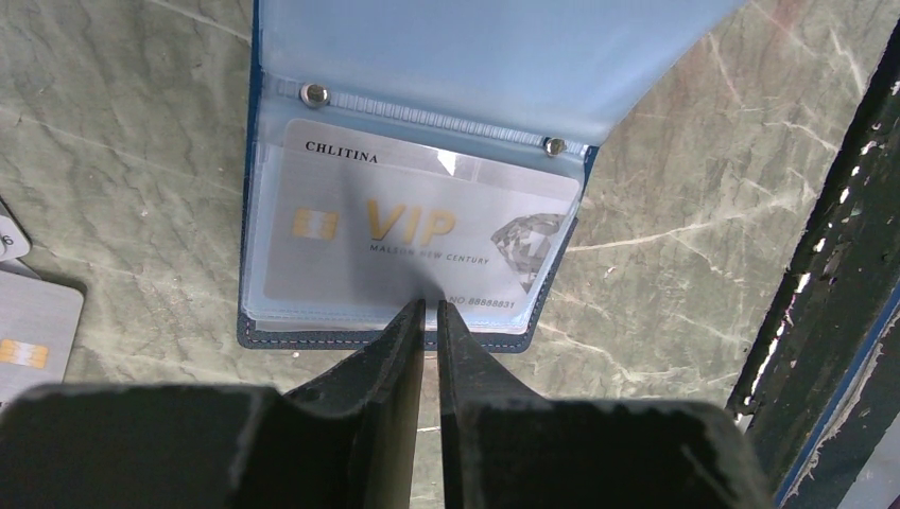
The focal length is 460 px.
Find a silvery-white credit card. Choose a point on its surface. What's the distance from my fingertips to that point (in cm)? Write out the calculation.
Where the fingertips would meet: at (429, 311), depth ~ 14.9 cm
Silvery-white credit card: at (404, 222), depth ~ 13.2 cm
Forward = object depth - fingertip depth = 13.2 - 14.9 = -1.7 cm
Right of the fingertips ~ -0.6 cm
Down from the fingertips ~ -2.8 cm
Total distance = sqrt(forward**2 + right**2 + down**2) = sqrt((-1.7)**2 + (-0.6)**2 + (-2.8)**2) = 3.3 cm
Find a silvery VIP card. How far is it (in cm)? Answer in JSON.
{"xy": [38, 304], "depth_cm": 12.7}
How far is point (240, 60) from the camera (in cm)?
11.6
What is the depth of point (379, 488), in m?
0.07
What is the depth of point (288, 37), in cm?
10.4
